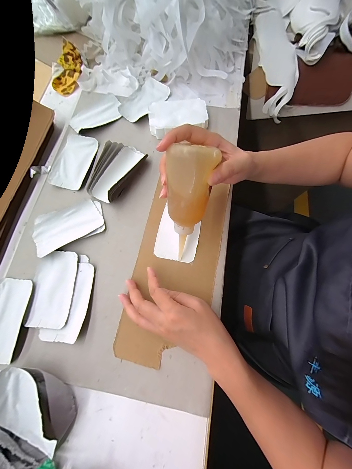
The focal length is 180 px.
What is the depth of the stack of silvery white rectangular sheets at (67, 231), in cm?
31.3
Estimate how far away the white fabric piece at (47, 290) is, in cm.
28.8
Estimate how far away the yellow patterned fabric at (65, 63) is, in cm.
41.3
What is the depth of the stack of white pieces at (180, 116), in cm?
36.7
